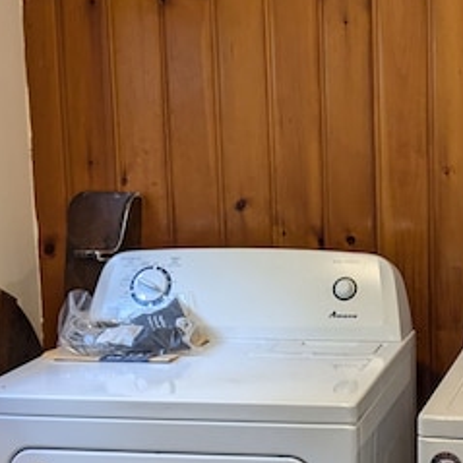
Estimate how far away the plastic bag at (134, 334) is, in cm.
274.0
